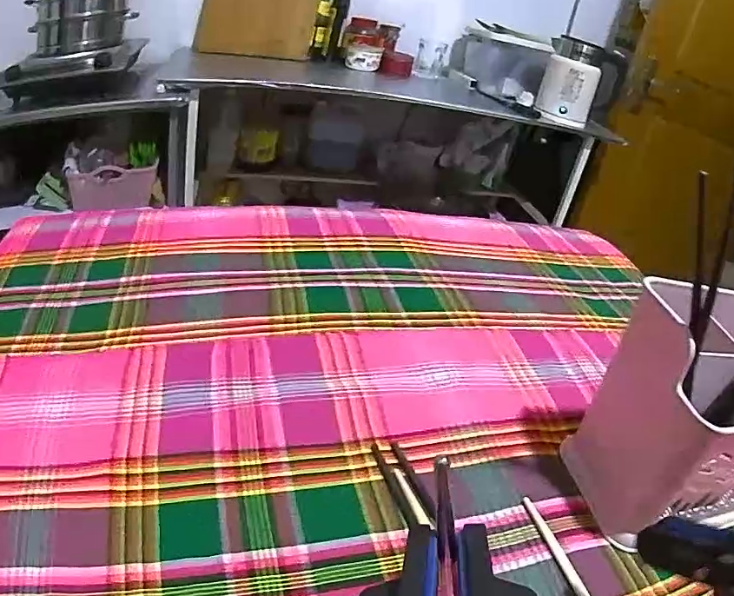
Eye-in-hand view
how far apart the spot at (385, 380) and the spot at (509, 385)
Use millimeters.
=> 96
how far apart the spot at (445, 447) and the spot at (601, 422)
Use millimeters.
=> 102
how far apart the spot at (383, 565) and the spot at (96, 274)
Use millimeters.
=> 357
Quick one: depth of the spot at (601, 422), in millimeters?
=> 306
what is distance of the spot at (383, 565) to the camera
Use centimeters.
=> 25.3
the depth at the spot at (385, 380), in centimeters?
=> 37.6
